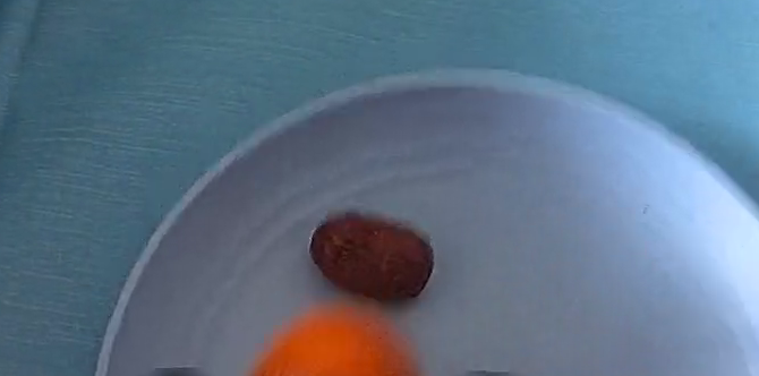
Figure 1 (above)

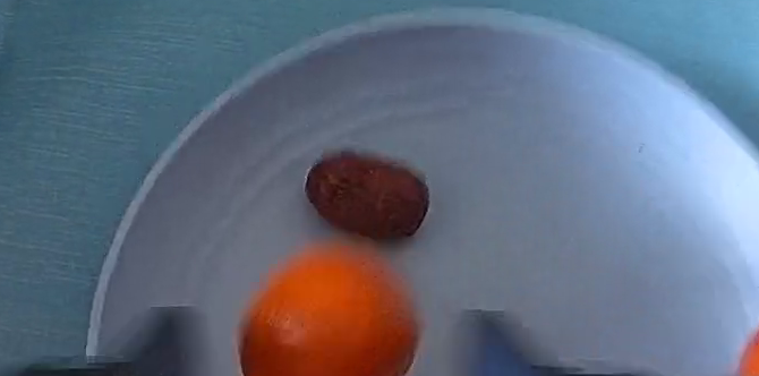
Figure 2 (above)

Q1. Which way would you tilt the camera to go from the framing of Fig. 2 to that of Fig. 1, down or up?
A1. Up.

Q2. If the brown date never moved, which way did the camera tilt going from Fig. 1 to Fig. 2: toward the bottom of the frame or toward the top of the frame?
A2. Toward the bottom of the frame.

